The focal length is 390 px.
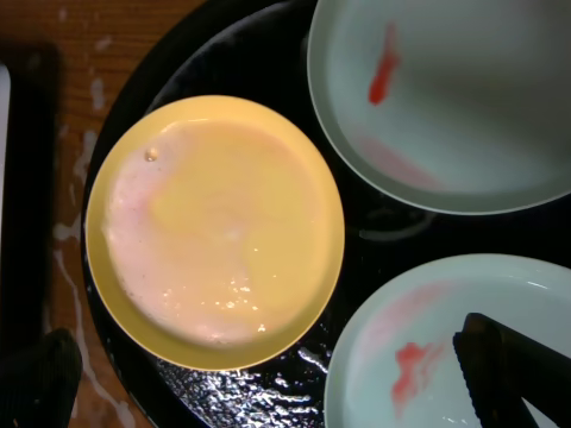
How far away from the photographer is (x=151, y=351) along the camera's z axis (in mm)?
259

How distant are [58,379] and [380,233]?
0.202 m

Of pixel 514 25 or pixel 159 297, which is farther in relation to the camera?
pixel 159 297

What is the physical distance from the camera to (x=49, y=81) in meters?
0.307

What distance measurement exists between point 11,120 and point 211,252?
7.07 inches

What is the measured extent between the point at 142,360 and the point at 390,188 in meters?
0.212

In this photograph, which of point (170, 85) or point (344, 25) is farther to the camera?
point (170, 85)

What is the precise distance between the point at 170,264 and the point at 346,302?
0.127 m

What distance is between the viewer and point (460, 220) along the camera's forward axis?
24.1cm

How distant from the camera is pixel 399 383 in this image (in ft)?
0.797

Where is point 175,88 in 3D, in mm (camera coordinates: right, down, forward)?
(-81, -93, 279)

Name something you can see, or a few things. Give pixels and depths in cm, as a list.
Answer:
- yellow plate (220, 232): 27.1 cm

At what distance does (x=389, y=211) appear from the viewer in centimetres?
25.0

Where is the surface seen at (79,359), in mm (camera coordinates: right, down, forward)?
(-52, 37, 94)

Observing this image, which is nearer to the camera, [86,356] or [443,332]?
[443,332]

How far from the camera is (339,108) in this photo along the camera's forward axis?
24.4 cm

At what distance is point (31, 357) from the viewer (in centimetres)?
7.4

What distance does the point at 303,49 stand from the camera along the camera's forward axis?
0.856 feet
